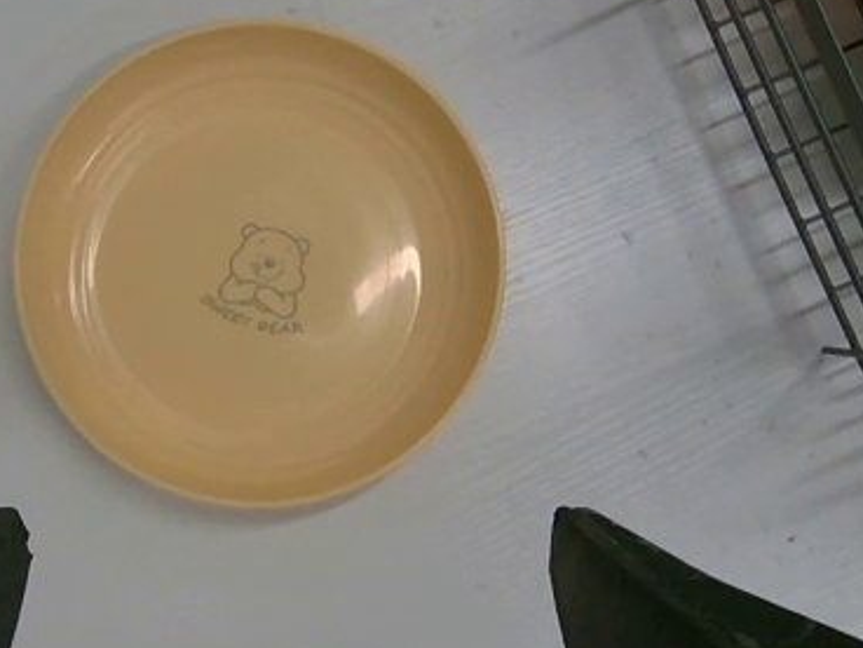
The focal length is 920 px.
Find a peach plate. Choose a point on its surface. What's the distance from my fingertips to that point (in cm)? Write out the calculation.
Where the fingertips would meet: pixel (280, 529), depth ≈ 14.9 cm
Peach plate: pixel (259, 259), depth ≈ 39.1 cm
Ahead = object depth - fingertip depth = 39.1 - 14.9 = 24.2 cm
Right of the fingertips ≈ -1.8 cm
Down from the fingertips ≈ -8.8 cm
Total distance = √(ahead² + right² + down²) = √(24.2² + (-1.8)² + (-8.8)²) = 25.8 cm
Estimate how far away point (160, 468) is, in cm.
37.6
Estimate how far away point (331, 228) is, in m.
0.392
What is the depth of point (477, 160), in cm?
37.3
